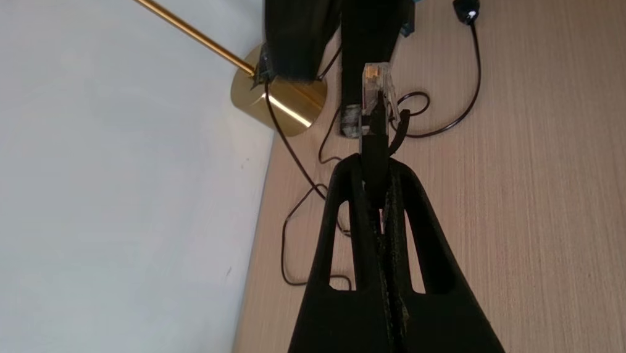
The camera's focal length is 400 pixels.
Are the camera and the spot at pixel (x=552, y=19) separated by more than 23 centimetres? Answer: Yep.
